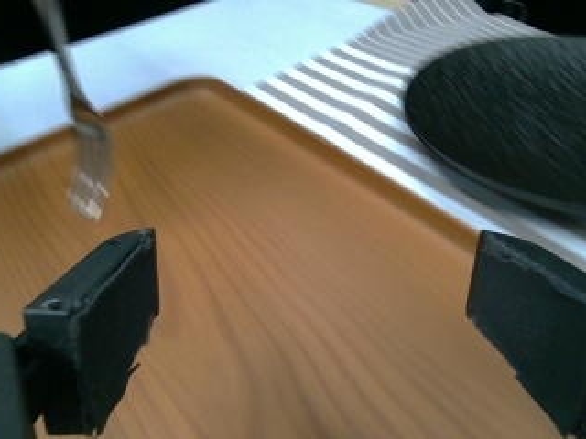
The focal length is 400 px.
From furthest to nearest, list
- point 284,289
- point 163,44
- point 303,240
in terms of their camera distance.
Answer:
1. point 163,44
2. point 303,240
3. point 284,289

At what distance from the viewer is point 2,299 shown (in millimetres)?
203

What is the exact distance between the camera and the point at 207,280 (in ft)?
0.667

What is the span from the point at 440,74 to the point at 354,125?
0.079m

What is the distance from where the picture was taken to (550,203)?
20.2 cm

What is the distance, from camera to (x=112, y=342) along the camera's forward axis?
0.238ft

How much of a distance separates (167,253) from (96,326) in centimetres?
15.6

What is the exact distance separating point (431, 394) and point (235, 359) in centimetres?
8.1

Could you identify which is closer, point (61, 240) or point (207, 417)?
point (207, 417)

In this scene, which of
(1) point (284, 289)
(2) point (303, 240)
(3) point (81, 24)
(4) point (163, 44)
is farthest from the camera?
(3) point (81, 24)

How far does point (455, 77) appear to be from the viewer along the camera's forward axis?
31.0cm

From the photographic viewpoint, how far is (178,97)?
34.2cm

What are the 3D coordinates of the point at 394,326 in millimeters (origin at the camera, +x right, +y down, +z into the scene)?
(45, 48, 180)

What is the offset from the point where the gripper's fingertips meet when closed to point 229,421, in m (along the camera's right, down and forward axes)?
(-0.028, 0.073, 0.042)

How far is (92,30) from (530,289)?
600 mm

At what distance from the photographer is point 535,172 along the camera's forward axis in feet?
0.769

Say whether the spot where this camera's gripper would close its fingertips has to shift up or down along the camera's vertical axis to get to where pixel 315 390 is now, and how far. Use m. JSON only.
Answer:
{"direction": "down", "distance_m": 0.063}

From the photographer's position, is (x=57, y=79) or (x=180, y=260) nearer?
(x=180, y=260)

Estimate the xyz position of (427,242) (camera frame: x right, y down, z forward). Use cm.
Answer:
(7.0, 1.2, 21.2)

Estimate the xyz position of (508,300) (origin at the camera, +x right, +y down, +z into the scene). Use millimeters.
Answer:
(45, 17, 86)

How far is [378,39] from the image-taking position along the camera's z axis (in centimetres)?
40.2

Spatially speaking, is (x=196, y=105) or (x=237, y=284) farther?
(x=196, y=105)

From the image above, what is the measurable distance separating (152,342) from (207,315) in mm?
28

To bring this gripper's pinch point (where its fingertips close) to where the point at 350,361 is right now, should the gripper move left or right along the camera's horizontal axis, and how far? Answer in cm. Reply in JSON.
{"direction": "right", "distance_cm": 2.1}

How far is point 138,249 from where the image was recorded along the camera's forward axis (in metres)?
0.084

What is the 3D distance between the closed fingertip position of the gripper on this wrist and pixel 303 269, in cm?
9.4

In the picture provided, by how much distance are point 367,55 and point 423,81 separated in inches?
3.85
